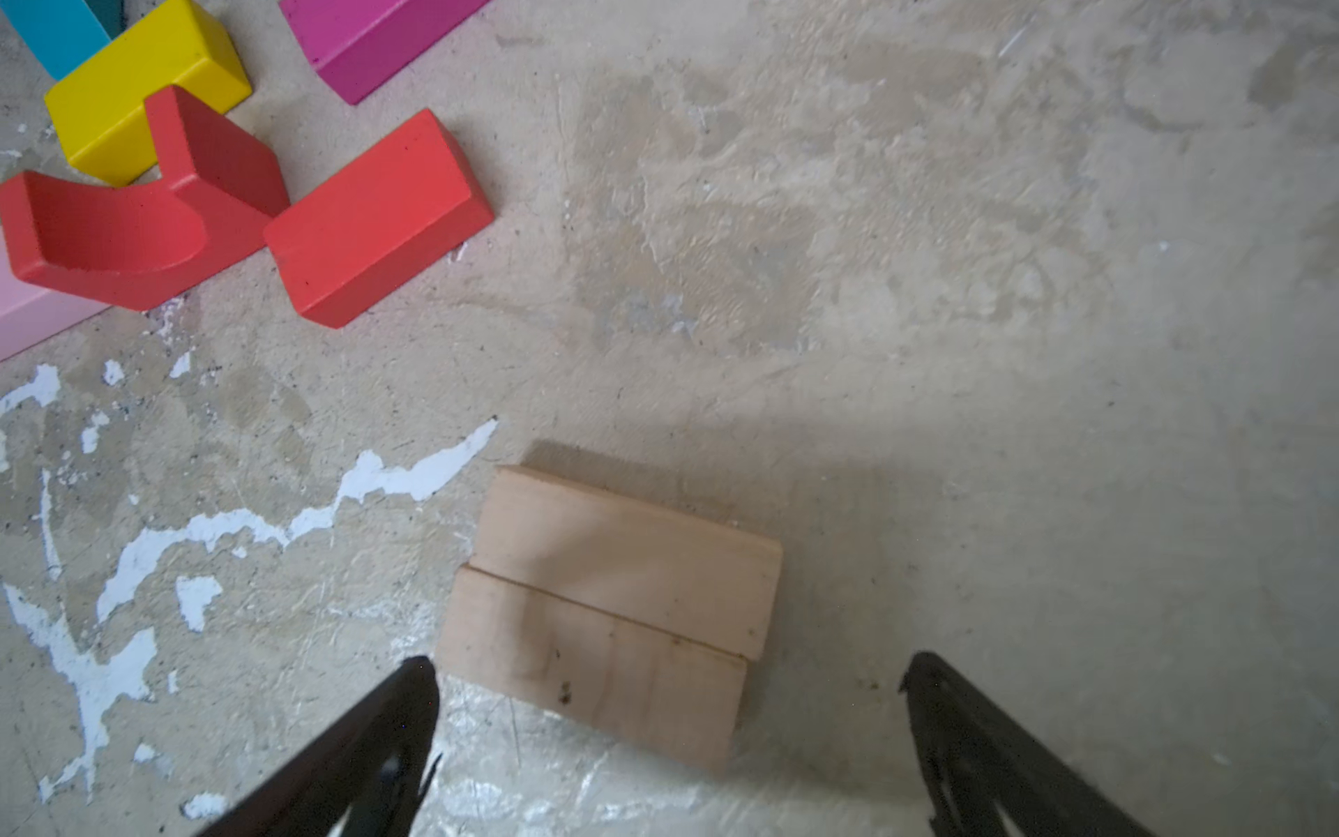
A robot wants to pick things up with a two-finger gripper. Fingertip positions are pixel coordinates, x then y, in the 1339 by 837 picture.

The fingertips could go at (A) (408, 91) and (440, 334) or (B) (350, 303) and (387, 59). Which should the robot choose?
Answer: A

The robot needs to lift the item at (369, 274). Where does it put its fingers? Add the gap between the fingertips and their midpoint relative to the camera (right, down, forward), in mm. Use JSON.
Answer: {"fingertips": [[345, 149], [441, 312]], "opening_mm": 63, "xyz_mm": [-84, -54, 145]}

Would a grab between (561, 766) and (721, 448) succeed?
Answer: Yes

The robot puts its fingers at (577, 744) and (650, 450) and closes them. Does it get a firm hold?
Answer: Yes

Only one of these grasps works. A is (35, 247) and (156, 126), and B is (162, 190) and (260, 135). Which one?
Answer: B

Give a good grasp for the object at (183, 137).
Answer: [[130, 229], [295, 105]]

